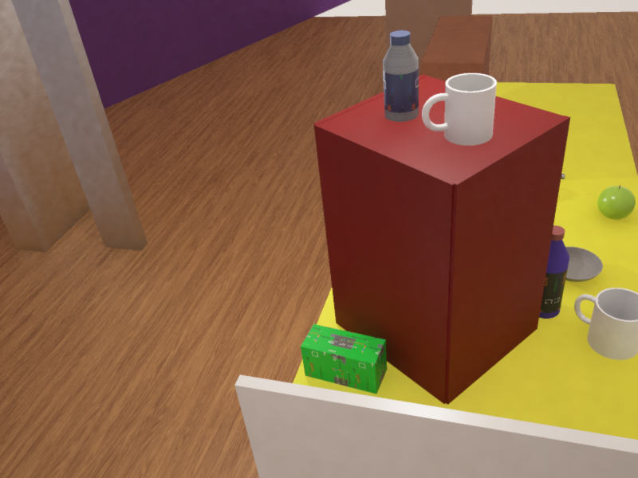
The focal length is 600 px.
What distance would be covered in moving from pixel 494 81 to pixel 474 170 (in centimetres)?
13.6

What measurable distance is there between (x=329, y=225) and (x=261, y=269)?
5.204 ft

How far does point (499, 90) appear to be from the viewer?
2.070m

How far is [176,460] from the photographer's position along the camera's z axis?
1882mm

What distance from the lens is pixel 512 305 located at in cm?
103.7

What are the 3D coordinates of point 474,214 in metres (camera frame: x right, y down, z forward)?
(0.216, -0.034, 0.836)

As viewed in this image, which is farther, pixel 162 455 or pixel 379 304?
pixel 162 455

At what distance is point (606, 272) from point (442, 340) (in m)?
0.522

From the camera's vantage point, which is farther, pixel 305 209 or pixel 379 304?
pixel 305 209

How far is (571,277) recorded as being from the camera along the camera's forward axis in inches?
49.54

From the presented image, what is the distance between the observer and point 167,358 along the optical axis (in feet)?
7.353

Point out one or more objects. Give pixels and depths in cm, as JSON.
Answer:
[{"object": "box", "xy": [344, 358], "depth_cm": 104.2}, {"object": "bottle", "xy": [400, 79], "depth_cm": 90.4}, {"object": "mug", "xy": [466, 109], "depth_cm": 83.0}]

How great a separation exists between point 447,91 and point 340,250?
0.356m

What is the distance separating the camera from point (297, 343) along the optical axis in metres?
2.239

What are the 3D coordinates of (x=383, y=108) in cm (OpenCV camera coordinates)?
(10.5, -21.4, 99.0)

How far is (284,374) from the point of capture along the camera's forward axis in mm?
2123

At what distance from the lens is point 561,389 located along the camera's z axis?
1037mm
